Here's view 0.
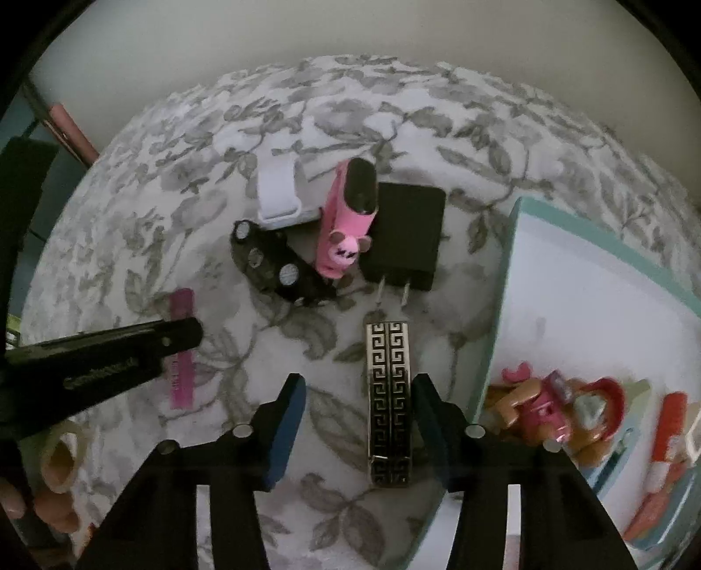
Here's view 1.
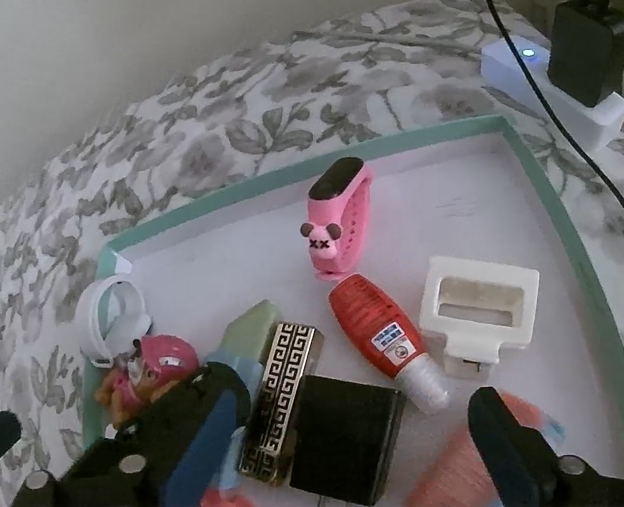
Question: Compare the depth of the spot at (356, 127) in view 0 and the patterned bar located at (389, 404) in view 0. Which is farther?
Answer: The spot at (356, 127) in view 0.

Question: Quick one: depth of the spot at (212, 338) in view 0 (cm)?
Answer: 15.2 cm.

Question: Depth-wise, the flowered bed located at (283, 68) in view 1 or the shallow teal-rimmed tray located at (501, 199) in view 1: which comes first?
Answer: The shallow teal-rimmed tray.

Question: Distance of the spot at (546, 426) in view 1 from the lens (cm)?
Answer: 11.2 cm.

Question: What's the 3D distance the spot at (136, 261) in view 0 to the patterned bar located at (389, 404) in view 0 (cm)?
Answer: 24.7 cm.

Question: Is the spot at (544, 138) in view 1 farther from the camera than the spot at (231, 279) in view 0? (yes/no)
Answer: Yes.

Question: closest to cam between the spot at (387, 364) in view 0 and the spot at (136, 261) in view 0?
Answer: The spot at (387, 364) in view 0.

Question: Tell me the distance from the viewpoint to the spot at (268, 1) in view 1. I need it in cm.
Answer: 38.3 cm.

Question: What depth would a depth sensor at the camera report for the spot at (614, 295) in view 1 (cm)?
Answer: 14.4 cm.

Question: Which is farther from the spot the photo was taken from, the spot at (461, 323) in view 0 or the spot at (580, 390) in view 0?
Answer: The spot at (461, 323) in view 0.

